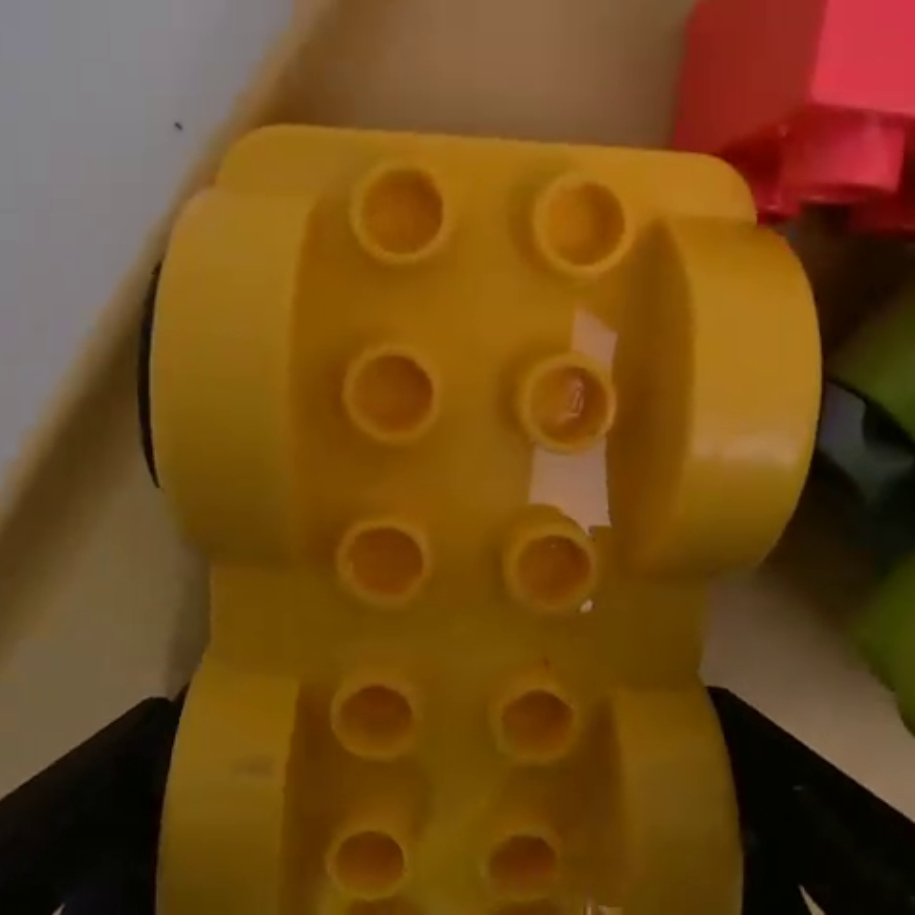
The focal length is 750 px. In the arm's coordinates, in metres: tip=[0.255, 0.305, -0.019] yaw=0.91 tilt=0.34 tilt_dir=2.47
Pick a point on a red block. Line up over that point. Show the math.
Red block: at (870, 105)
Where the gripper would land: (435, 734)
Error right in the picture ≈ 0.035 m
Error up in the picture ≈ 0.067 m
Picture right, in the arm's axes = (cos(yaw), sin(yaw)) = (cos(0.91), sin(0.91)) = (0.614, 0.790)
Picture up, in the arm's axes = (-sin(yaw), cos(yaw)) = (-0.790, 0.614)
Move = error right · picture right + error up · picture up = 0.035 · (0.614, 0.790) + 0.067 · (-0.790, 0.614) = (-0.031, 0.069) m
New position = tip + move = (0.255, 0.305) + (-0.031, 0.069) = (0.224, 0.374) m
Distance to move = √((-0.031)² + 0.069²) = 0.076 m
Already lined up (within 0.02 m)? 0.076 ≥ 0.02, so no
